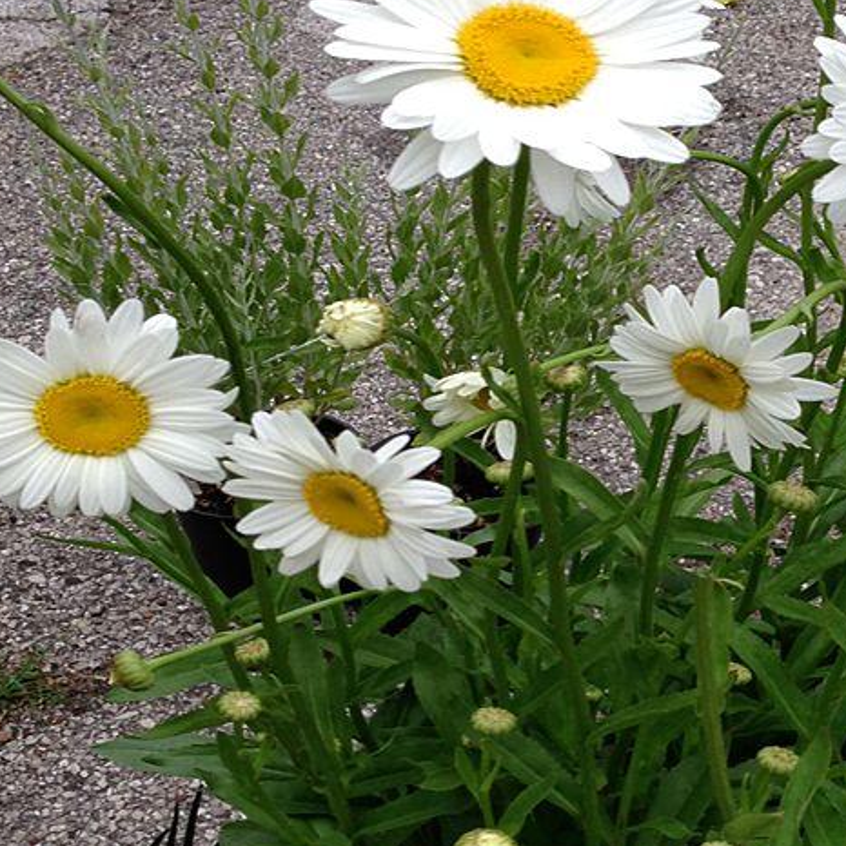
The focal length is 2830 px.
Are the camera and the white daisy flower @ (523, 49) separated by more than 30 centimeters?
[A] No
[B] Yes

[B]

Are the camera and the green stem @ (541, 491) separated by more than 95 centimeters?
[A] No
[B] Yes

[A]

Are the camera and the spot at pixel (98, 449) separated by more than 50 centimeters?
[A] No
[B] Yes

[B]

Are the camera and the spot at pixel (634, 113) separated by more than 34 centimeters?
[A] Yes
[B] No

[A]

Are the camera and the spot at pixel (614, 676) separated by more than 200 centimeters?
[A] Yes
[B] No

[B]

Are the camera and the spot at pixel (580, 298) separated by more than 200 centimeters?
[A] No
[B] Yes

[A]

